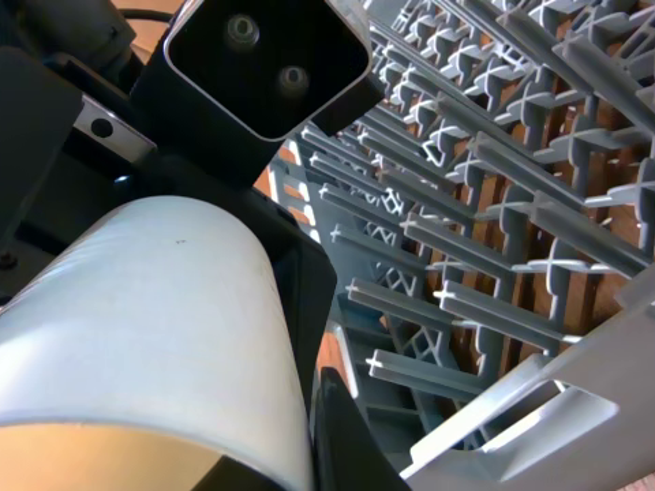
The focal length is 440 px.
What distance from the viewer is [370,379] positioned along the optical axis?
11.50 inches

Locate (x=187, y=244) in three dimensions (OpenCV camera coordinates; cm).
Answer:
(-3.1, 0.0, 9.5)

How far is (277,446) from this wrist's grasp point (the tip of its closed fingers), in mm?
33

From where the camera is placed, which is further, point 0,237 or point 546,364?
point 546,364

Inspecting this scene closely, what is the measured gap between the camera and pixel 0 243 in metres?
0.076

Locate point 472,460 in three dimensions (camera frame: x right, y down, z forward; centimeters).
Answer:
(6.0, 9.0, 18.8)

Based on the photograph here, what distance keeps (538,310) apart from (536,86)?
14.5cm

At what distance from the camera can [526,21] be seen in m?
0.232

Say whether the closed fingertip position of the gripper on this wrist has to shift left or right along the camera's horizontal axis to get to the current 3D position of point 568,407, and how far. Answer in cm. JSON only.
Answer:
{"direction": "right", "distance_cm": 9.6}

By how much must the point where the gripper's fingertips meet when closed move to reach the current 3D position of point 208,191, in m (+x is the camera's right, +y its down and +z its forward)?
(-0.031, -0.051, 0.040)

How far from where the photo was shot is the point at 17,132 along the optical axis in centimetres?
8.7

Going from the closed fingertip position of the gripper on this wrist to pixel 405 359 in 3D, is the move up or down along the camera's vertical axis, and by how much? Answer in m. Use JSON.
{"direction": "down", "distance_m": 0.024}

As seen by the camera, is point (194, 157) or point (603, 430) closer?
point (194, 157)

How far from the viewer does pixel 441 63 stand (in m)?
0.408

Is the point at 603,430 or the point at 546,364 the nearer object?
the point at 546,364

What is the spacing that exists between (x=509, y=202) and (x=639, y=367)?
5.73 inches

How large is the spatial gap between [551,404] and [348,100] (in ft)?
0.454

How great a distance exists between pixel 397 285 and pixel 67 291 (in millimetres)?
290

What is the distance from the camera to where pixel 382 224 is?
1.206 ft

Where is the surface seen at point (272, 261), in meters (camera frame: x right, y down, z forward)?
(-0.019, 0.005, 0.148)

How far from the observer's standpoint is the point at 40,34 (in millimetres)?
161

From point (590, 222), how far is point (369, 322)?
0.184 metres

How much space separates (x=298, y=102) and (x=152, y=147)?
4.7 centimetres

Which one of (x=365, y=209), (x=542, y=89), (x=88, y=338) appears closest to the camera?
(x=88, y=338)

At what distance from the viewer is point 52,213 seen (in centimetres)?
13.1

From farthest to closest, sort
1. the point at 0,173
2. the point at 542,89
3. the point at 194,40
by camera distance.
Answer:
1. the point at 542,89
2. the point at 194,40
3. the point at 0,173

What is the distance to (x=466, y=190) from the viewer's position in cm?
34.7
